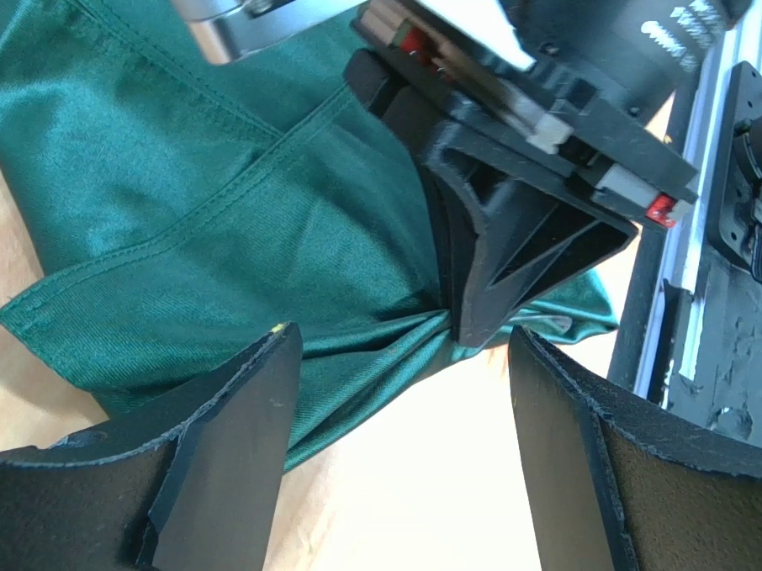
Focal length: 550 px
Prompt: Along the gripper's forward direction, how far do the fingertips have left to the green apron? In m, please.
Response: 0.074 m.

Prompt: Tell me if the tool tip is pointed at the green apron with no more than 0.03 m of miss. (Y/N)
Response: N.

